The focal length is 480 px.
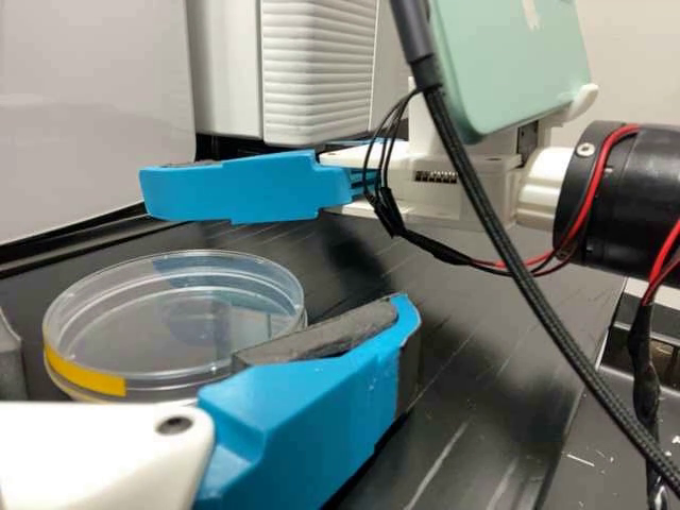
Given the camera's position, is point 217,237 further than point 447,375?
Yes

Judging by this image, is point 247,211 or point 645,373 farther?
point 247,211

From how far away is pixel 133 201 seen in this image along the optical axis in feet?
1.13

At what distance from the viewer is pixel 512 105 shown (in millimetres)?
152

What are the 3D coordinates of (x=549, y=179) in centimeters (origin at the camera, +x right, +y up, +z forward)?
(8.3, 2.8, 18.8)

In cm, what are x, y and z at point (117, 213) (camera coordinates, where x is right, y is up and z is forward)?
(-15.2, 2.6, 33.3)

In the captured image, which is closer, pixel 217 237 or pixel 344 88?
pixel 217 237

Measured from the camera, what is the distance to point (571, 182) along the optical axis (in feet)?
0.57

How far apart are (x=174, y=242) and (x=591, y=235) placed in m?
0.23

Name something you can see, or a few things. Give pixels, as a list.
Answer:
- yellow strip (84, 373)

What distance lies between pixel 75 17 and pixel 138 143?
0.09 meters

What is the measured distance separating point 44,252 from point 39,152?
0.188 ft

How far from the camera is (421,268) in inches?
11.13

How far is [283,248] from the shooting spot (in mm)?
302

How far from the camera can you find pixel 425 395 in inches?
6.84

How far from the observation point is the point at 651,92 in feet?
1.99

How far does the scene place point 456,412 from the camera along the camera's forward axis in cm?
16.7

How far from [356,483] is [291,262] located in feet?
0.52
